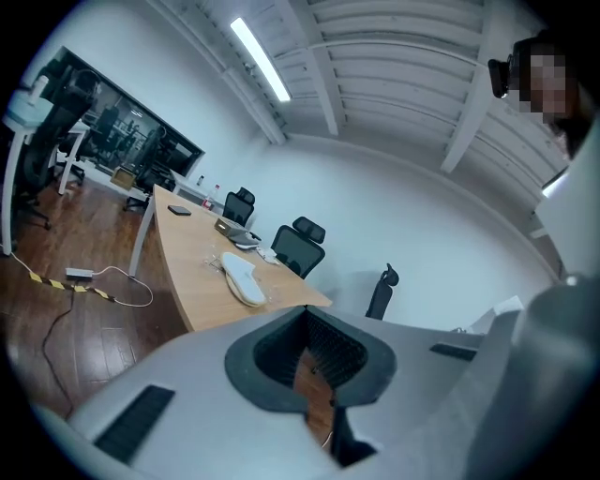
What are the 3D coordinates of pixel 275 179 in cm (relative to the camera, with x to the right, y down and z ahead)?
(-49.5, -106.5, 240.8)

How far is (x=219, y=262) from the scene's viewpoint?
477mm

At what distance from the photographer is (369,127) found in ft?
5.879

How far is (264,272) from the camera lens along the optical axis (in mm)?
685

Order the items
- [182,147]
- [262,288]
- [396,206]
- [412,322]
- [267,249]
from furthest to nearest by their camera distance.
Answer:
[182,147] → [396,206] → [412,322] → [267,249] → [262,288]

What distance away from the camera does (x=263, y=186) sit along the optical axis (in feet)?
8.107

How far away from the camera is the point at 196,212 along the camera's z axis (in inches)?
32.19

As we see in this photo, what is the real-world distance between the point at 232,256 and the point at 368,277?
4.972 ft

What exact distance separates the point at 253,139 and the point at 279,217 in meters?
2.199

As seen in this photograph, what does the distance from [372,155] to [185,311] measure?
8.189 ft

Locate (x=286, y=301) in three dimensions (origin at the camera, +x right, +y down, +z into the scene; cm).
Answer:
(-6.5, 24.9, 53.2)

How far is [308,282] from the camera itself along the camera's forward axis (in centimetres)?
176.7

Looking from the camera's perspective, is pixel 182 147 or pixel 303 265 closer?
pixel 303 265

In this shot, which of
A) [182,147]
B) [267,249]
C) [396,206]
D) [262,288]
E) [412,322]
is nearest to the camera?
[262,288]

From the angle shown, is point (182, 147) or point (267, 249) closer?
point (267, 249)

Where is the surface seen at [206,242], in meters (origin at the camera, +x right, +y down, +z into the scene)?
(-0.423, 0.016, 0.555)

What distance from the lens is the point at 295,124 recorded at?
2.516 m

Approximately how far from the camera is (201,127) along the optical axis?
6.037 feet

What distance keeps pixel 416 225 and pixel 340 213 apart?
97.1cm

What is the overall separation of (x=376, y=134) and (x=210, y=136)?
9.646ft

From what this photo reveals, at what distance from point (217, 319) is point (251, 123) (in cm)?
361.8

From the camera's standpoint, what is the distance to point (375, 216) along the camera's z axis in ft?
5.425
